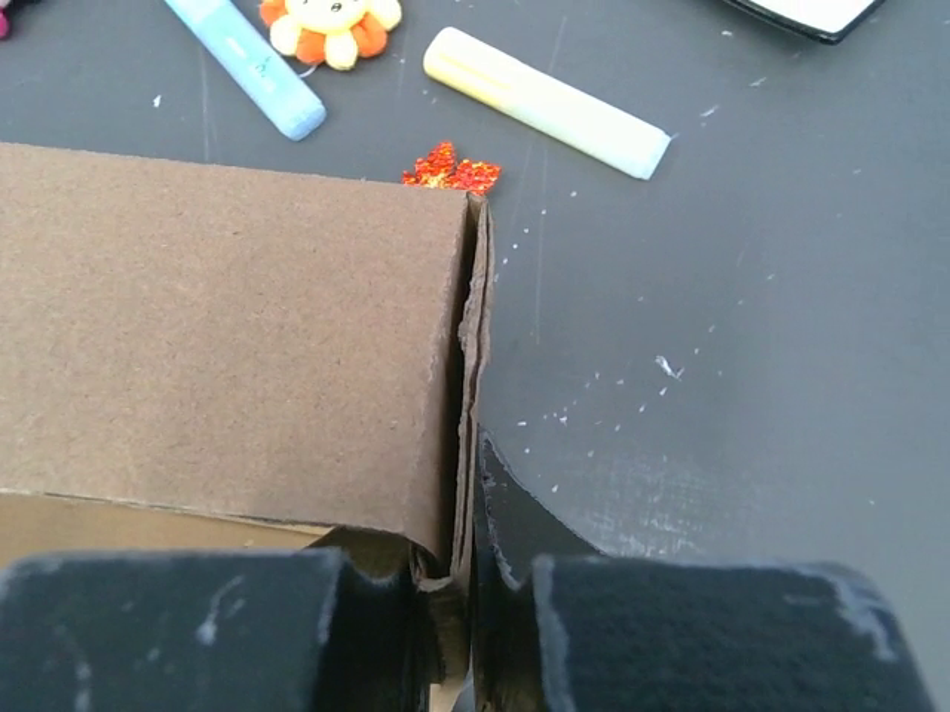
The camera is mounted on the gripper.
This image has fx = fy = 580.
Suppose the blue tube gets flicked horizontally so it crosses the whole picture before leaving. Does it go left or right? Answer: Right.
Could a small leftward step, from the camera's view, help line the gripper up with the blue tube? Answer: Yes.
